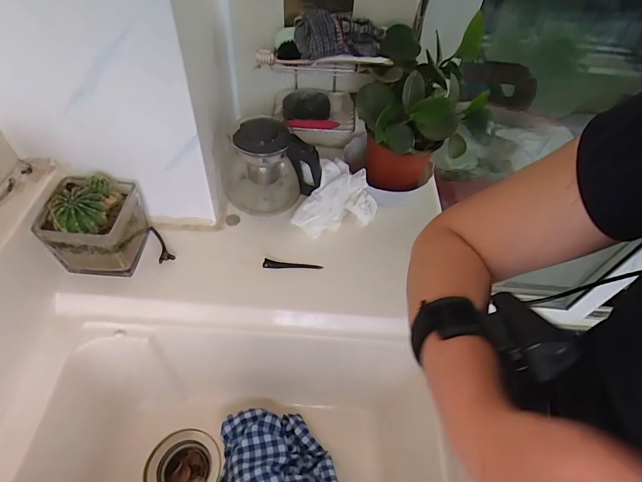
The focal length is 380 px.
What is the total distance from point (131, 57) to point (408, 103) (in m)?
0.334

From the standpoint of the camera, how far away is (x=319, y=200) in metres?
0.584

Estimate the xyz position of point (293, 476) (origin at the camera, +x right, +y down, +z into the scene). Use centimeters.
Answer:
(-3.9, 33.6, 54.8)

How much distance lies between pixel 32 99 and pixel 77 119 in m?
0.048

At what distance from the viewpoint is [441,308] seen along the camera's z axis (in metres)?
0.278

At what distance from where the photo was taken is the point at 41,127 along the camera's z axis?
46.1 centimetres

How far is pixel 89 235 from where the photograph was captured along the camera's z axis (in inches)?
17.98

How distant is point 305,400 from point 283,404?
0.131 ft

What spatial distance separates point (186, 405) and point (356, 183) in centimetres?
44.3

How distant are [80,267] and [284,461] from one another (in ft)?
1.278

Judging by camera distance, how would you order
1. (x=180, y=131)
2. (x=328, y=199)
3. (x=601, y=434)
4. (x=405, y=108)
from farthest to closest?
(x=328, y=199) → (x=405, y=108) → (x=180, y=131) → (x=601, y=434)

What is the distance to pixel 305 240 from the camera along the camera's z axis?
61.3 cm

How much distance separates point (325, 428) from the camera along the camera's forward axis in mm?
619

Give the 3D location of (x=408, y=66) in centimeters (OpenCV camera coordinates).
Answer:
(12.0, -24.0, 52.9)

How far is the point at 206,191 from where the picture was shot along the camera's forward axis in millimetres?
539

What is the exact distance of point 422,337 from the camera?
0.272 m

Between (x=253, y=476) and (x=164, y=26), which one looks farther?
(x=253, y=476)

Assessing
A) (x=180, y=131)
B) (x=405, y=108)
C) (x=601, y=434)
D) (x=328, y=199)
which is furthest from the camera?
(x=328, y=199)

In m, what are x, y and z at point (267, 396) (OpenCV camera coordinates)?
(-0.088, 0.255, 0.632)

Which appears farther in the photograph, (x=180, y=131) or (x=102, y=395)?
(x=102, y=395)

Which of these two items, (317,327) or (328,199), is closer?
(317,327)

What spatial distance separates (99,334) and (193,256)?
6.20 inches

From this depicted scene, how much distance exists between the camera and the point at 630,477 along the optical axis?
0.465 feet
